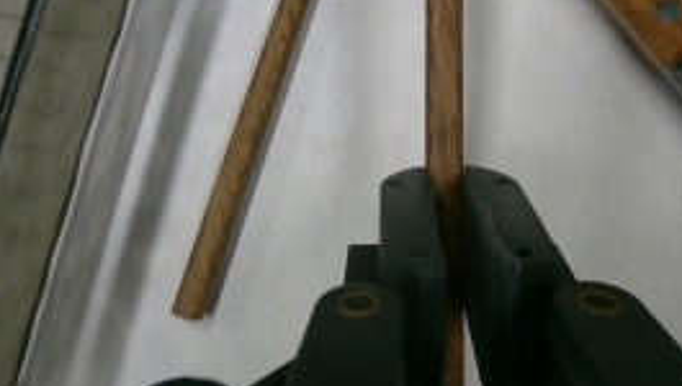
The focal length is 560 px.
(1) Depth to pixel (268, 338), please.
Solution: About 14.0 cm from the camera.
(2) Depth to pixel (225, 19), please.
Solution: About 14.3 cm from the camera.
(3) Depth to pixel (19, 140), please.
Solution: About 12.0 cm from the camera.
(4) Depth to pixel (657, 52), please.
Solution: About 11.7 cm from the camera.
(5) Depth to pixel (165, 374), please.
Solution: About 14.3 cm from the camera.
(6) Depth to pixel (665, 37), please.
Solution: About 11.6 cm from the camera.
